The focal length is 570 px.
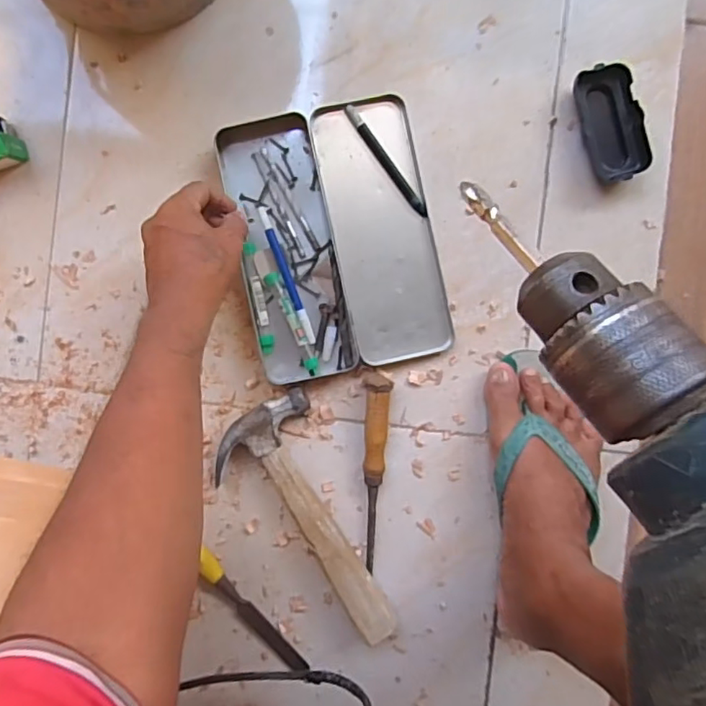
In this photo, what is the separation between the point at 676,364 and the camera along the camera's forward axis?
0.136m

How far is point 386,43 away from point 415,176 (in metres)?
0.141

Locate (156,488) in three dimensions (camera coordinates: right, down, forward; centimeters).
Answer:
(-11.7, 7.9, 33.8)

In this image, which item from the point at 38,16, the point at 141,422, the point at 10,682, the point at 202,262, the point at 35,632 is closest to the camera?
the point at 10,682

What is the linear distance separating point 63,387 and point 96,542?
0.327m

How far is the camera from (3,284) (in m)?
0.569

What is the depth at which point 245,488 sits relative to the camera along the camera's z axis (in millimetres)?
600

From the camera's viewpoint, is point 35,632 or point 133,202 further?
point 133,202

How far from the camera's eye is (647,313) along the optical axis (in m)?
0.142

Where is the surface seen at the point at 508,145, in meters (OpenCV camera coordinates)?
(0.158, -0.213, 0.584)

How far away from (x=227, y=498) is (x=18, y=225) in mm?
357

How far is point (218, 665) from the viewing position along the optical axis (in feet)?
1.998

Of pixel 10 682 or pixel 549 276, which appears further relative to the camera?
pixel 10 682

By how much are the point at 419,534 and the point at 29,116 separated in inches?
23.24

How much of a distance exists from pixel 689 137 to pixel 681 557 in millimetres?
652

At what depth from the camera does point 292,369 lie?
0.585 metres

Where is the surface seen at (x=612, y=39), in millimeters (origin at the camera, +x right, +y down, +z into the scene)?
(261, -317, 576)

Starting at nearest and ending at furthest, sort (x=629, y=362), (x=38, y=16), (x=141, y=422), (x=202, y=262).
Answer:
(x=629, y=362) < (x=141, y=422) < (x=202, y=262) < (x=38, y=16)

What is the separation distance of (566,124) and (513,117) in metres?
0.054

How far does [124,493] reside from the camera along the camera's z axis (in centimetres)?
32.7

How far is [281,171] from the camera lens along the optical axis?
566mm

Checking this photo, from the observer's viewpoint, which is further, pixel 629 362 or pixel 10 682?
pixel 10 682

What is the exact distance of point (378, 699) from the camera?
623 millimetres
